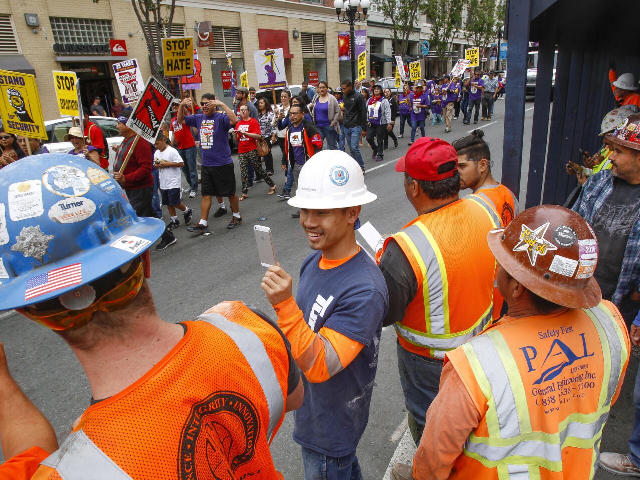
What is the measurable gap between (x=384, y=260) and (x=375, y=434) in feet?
4.90

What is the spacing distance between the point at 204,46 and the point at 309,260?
47.2 ft

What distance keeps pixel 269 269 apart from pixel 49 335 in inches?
157

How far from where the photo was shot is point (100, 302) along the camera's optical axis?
100cm

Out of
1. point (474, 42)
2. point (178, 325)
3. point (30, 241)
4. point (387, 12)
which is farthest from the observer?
point (474, 42)

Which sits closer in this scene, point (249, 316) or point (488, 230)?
point (249, 316)

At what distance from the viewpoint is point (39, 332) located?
14.7 ft

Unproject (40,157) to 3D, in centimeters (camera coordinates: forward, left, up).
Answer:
(98, 63, 19)

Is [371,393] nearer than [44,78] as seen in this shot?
Yes

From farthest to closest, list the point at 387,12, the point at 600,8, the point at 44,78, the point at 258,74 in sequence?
the point at 387,12
the point at 44,78
the point at 258,74
the point at 600,8

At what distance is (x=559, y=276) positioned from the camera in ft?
4.42

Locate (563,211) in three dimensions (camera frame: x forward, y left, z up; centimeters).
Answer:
(140, -82, 10)

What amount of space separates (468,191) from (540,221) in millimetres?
7325

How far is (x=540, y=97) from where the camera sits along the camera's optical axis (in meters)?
3.66

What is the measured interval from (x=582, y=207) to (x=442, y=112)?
15269 millimetres

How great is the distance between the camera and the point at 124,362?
1010mm

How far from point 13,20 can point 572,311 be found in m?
20.6

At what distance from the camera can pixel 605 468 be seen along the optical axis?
8.13 ft

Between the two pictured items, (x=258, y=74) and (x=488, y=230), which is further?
(x=258, y=74)

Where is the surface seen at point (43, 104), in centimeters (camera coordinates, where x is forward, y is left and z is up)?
(1652, 1059, 521)

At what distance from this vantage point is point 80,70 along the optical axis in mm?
17798

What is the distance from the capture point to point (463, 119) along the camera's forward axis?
61.1 feet

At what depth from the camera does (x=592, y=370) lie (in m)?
1.37
